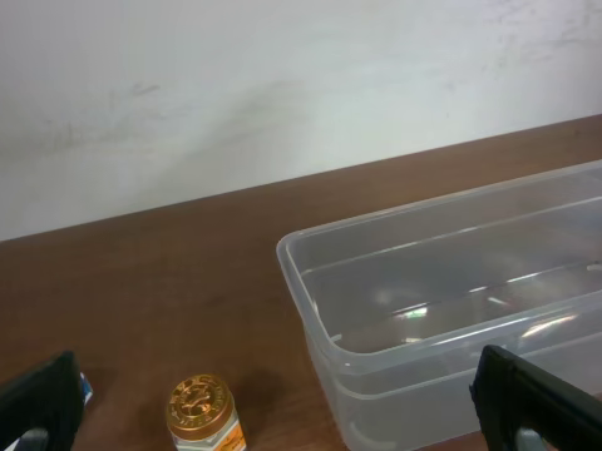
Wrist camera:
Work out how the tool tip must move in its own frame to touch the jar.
left 4.3 centimetres, down 12.8 centimetres and forward 8.3 centimetres
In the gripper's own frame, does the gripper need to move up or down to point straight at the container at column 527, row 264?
down
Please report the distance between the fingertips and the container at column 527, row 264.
about 34.0 centimetres
